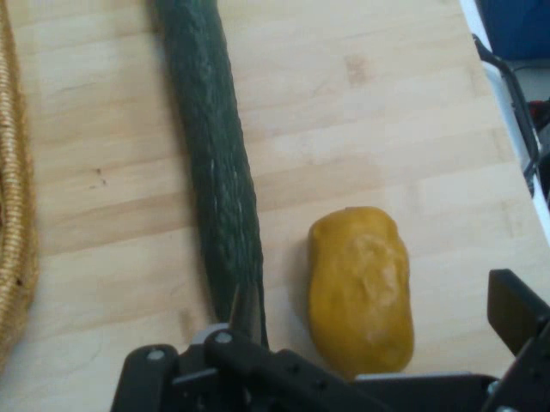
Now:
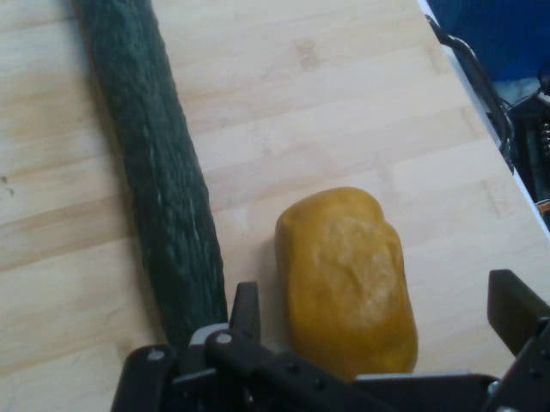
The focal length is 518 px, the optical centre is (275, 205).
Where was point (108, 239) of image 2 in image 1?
[176, 227]
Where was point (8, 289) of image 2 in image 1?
[99, 261]
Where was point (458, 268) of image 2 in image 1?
[465, 278]
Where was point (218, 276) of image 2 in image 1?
[258, 270]
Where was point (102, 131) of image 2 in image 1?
[176, 135]
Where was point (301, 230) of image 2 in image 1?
[326, 242]
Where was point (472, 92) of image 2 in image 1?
[509, 113]
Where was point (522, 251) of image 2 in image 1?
[527, 268]
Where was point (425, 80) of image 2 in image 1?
[464, 100]
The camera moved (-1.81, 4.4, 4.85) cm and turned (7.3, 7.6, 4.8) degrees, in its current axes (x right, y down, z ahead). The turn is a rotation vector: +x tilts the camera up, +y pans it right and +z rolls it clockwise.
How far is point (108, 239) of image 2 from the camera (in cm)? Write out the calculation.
Match in image 1: (176, 227)
Lens distortion: small
Without the rotation = (176, 227) rotated by (-7.3, -7.6, -4.8) degrees = (106, 308)
Shift in y = 308 − 239 = 69 px
Pixels from centre = 308 − 205 = 103 px
Depth = (focal length × move down − pixels from centre × move ahead) / shift = (518 × 4.4 − 103 × 4.85) / 69 = (2279.2 − 499.55) / 69 = 1779.65 / 69 = 25.8 cm
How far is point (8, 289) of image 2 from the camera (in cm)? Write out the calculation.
Match in image 1: (99, 261)
Lens distortion: small
Without the rotation = (99, 261) rotated by (-7.3, -7.6, -4.8) degrees = (21, 353)
Shift in y = 353 − 289 = 64 px
Pixels from centre = 353 − 205 = 148 px
Depth = (focal length × move down − pixels from centre × move ahead) / shift = (518 × 4.4 − 148 × 4.85) / 64 = (2279.2 − 717.8) / 64 = 1561.4 / 64 = 24.4 cm
